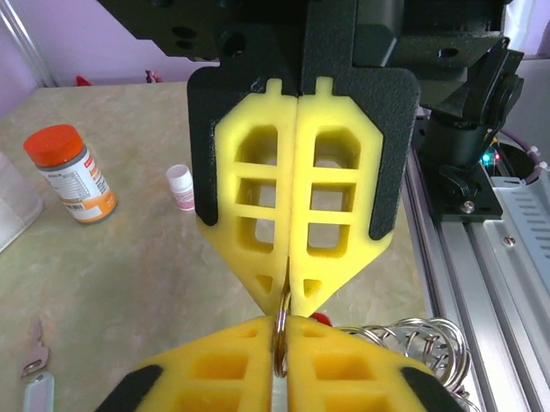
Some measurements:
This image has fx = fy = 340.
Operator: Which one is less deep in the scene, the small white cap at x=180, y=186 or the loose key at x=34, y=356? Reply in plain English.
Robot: The nearer to the camera, of the small white cap at x=180, y=186 and the loose key at x=34, y=356, is the loose key.
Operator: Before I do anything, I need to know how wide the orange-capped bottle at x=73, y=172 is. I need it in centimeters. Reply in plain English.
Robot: The orange-capped bottle at x=73, y=172 is roughly 5.1 cm across.
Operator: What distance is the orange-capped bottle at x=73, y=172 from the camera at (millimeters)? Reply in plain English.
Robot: In this image, the depth of the orange-capped bottle at x=73, y=172 is roughly 355 mm.
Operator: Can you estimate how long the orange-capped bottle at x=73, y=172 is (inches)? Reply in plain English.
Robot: A ruler laid along the orange-capped bottle at x=73, y=172 would read about 4.5 in.
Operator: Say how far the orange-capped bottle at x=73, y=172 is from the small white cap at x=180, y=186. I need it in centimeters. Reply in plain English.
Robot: Going straight from the orange-capped bottle at x=73, y=172 to the small white cap at x=180, y=186 covers 11.1 cm.
